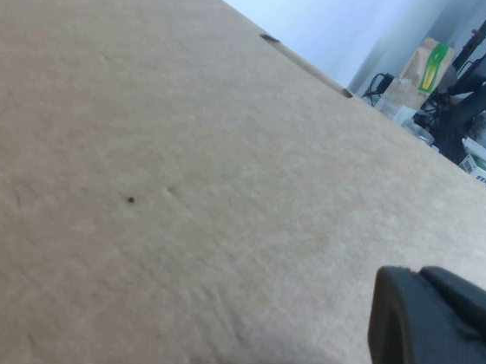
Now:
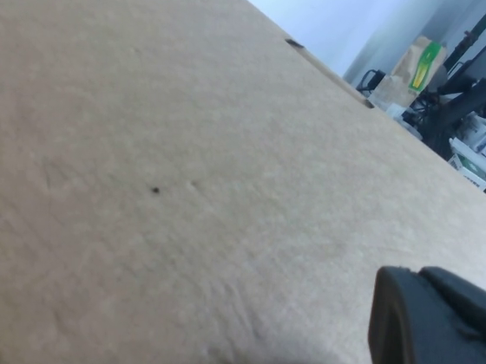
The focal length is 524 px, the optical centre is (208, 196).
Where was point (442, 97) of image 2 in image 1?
[452, 97]
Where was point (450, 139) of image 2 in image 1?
[463, 140]
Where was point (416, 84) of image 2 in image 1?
[425, 86]
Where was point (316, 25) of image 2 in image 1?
[321, 33]
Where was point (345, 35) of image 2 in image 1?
[351, 41]
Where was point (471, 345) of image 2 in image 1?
on the gripper
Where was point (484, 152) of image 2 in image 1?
out of view
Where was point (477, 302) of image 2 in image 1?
on the gripper
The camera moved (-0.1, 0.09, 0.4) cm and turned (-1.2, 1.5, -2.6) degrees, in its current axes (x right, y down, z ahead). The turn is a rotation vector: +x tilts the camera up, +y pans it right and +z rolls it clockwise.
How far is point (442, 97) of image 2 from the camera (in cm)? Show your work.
Same point in image 1: (452, 97)
Lens distortion: small
Corrected for the turn = (452, 97) rotated by (1.2, -1.5, 2.6) degrees = (441, 98)
Parallax in x = 441 - 442 = -1 px, too small to triangulate
Estimated depth: about 134.9 cm
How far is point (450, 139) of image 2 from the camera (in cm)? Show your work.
Same point in image 1: (463, 140)
Lens distortion: small
Corrected for the turn = (463, 140) rotated by (1.2, -1.5, 2.6) degrees = (449, 141)
Parallax in y = 141 - 139 = 2 px, too small to triangulate
Estimated depth: about 130.8 cm
